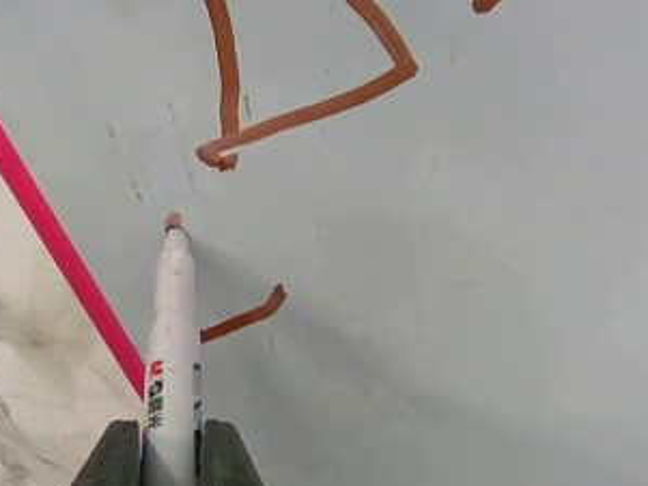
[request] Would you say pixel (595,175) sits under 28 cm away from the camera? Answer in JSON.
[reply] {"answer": true}
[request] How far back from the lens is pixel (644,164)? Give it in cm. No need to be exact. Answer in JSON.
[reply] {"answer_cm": 17}
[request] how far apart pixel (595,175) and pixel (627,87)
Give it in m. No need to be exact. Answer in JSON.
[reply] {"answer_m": 0.02}
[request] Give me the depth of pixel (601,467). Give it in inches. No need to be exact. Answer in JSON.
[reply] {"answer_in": 8}
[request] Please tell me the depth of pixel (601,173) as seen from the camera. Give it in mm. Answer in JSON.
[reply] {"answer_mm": 172}
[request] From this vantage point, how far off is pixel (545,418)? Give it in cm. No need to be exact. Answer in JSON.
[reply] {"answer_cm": 20}
